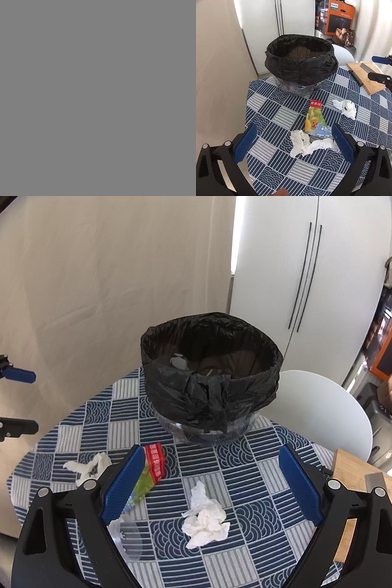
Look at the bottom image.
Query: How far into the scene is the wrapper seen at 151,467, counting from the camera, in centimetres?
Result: 28.3
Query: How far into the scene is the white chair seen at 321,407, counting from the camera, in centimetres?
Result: 44.1
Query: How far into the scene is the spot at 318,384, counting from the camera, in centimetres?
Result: 44.0
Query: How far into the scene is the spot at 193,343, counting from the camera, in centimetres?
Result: 42.4
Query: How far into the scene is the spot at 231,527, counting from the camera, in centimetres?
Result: 24.4
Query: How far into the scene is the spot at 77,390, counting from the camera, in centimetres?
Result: 58.9
